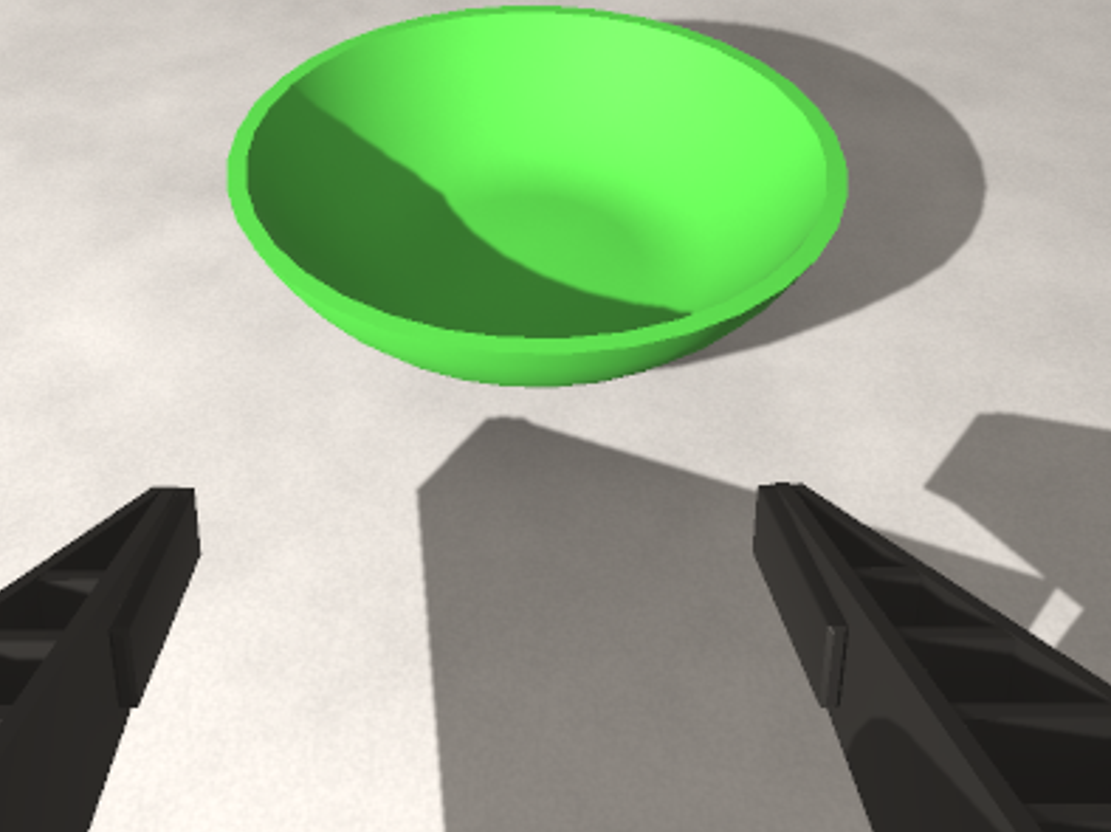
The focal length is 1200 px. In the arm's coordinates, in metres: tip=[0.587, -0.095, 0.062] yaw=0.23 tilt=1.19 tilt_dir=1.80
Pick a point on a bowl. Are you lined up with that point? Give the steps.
Bowl: pixel (537, 190)
Where the gripper would land if lowered straight down: (476, 654)
Gap right in the image ~ 0.012 m
Gap up in the image ~ 0.097 m
Image right, in the arm's axes = (cos(yaw), sin(yaw)) = (cos(0.23), sin(0.23)) = (0.974, 0.228)
Image up, in the arm's axes = (-sin(yaw), cos(yaw)) = (-0.228, 0.974)
Move = gap right * image right + gap up * image up = 0.012 * (0.974, 0.228) + 0.097 * (-0.228, 0.974) = (-0.010, 0.097) m
New position = tip + move = (0.587, -0.095) + (-0.010, 0.097) = (0.577, 0.002) m
Distance to move = sqrt((-0.010)**2 + 0.097**2) = 0.098 m
Lined up (within 0.02 m)? 0.098 >= 0.02, so no
